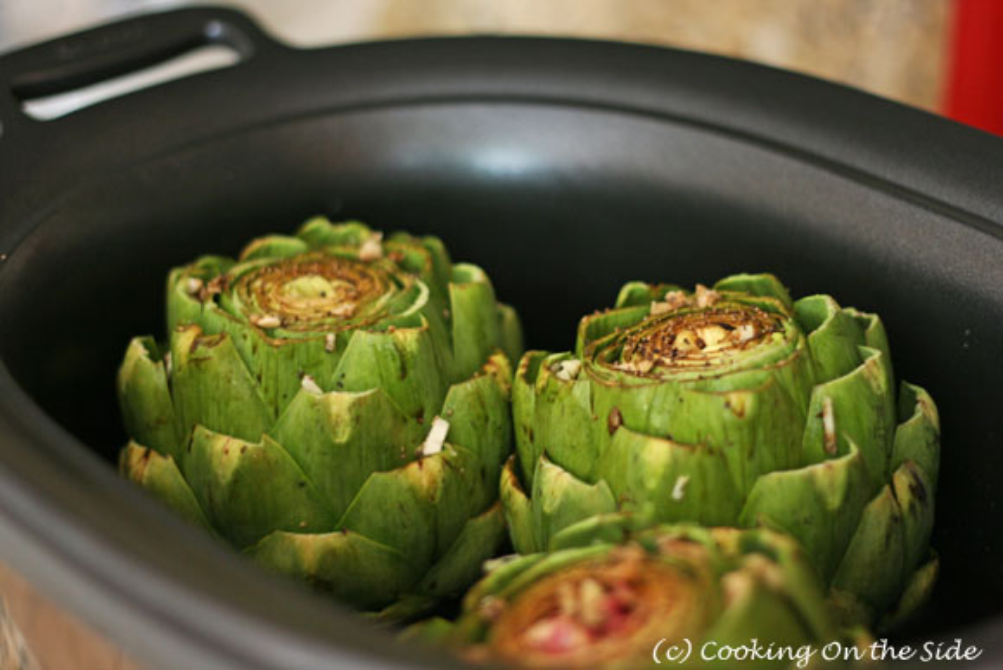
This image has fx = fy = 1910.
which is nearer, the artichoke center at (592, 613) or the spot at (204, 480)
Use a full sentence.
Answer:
Between the artichoke center at (592, 613) and the spot at (204, 480), the one more in the foreground is the artichoke center at (592, 613).
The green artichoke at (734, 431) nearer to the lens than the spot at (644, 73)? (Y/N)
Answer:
Y.
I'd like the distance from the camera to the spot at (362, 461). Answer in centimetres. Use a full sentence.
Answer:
Looking through the camera, the spot at (362, 461) is about 49.8 centimetres away.
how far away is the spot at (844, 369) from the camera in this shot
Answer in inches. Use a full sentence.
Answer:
Seen from the camera, the spot at (844, 369) lies at a depth of 18.8 inches.
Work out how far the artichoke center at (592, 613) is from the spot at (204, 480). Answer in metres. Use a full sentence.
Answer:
The actual distance between the artichoke center at (592, 613) and the spot at (204, 480) is close to 0.160 metres.
